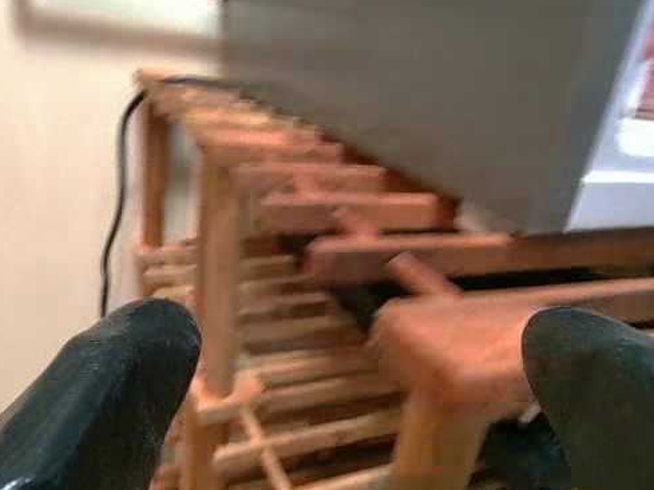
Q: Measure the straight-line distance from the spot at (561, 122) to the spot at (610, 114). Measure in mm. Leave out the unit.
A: 17
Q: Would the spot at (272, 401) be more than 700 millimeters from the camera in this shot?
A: nope
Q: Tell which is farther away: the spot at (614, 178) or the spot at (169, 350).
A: spot at (614, 178)
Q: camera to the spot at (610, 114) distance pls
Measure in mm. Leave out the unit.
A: 200
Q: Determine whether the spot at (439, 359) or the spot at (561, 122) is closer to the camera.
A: spot at (439, 359)
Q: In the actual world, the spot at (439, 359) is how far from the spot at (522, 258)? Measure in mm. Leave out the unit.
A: 101
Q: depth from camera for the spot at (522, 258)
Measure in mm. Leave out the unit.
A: 231
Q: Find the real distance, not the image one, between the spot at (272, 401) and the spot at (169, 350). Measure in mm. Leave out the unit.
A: 320
